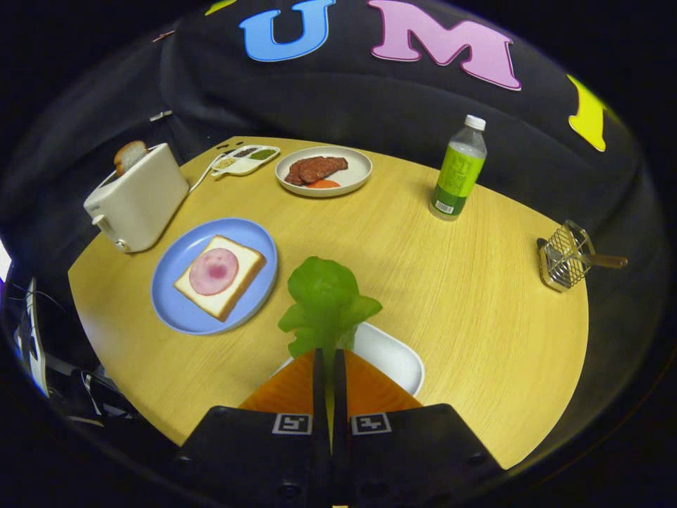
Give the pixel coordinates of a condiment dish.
245,161
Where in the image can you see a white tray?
397,356
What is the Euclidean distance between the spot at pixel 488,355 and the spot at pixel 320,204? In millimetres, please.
382 millimeters
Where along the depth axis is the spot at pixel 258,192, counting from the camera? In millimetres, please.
446 millimeters
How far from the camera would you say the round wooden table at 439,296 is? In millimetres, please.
279 millimeters
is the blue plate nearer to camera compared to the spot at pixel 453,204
Yep
